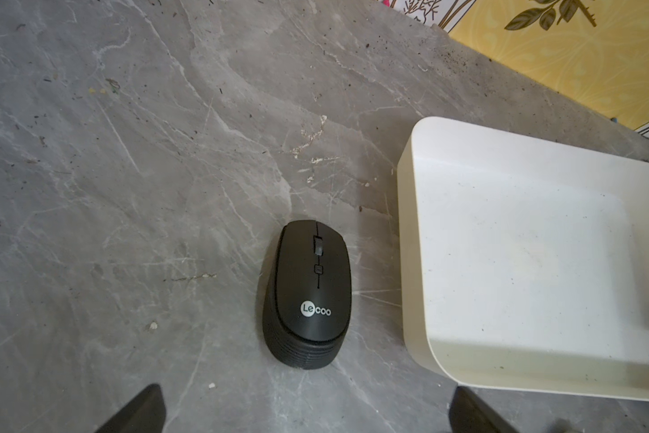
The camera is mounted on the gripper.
(1) I need the length of the black mouse. Reply in plain English.
Solution: The real-world length of the black mouse comes to approximately 9.8 cm.
(2) To grasp the black mouse, what opening width is needed? Reply in plain English.
Solution: The true width of the black mouse is 5.8 cm.
(3) How far is the black mouse from where the picture was taken? Reply in plain English.
Solution: The black mouse is at a depth of 19.4 cm.
